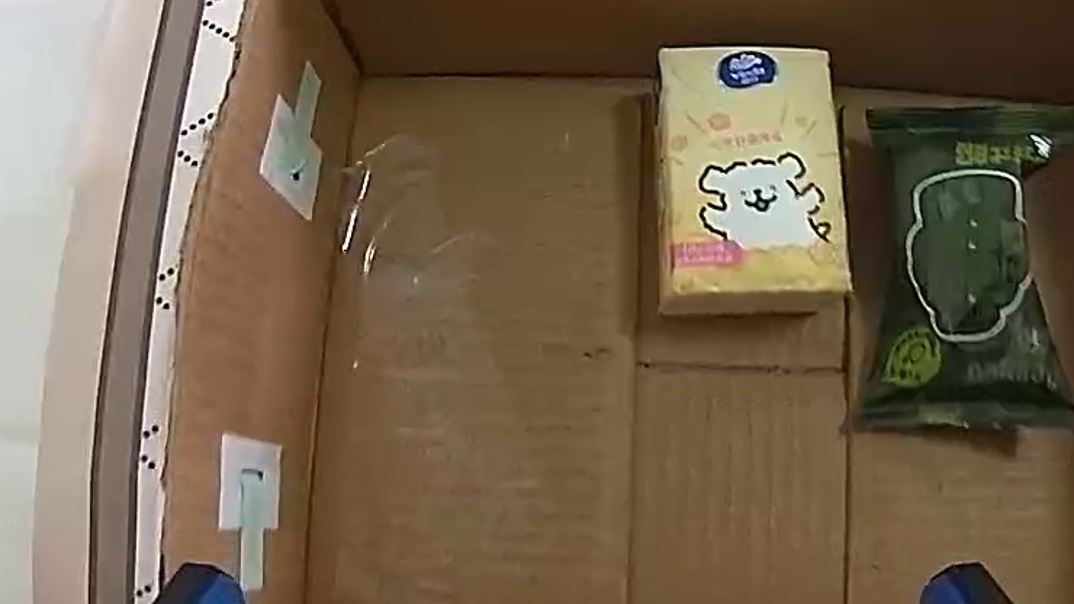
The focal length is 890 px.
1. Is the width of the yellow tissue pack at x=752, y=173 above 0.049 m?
yes
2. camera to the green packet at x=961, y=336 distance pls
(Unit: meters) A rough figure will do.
0.29 m
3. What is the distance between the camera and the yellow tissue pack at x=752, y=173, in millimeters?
303 mm
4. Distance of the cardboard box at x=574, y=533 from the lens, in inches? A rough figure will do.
13 in
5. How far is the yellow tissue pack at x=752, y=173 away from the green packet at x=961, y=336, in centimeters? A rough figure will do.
9 cm
